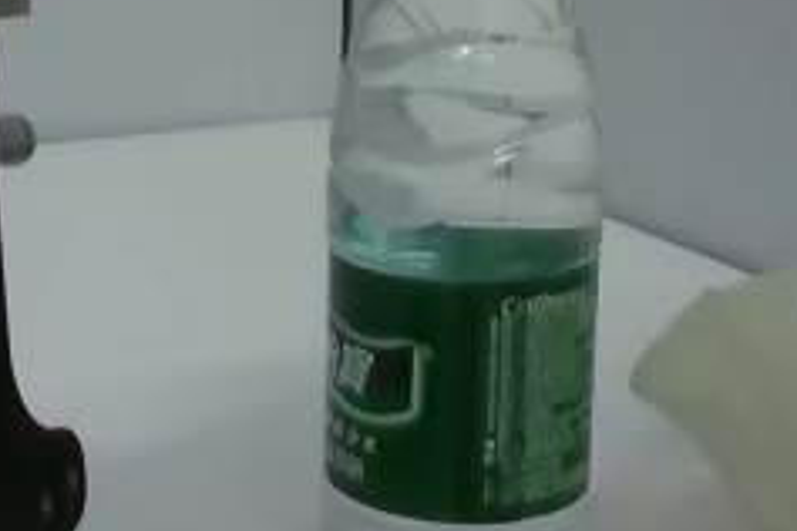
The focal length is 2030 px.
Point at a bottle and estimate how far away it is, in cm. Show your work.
Position in the image: (462, 129)
Endpoints: (330, 218), (599, 224)
Span in the image = sqrt((599 - 330)^2 + (224 - 218)^2) = 269 px
Actual span ≈ 5.6 cm
Distance from the camera = focal length * actual span / span in the image = 2030 * 5.6 / 269 = 42.3 cm
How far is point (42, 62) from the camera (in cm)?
88.7
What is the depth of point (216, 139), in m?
0.905
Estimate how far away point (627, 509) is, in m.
0.517
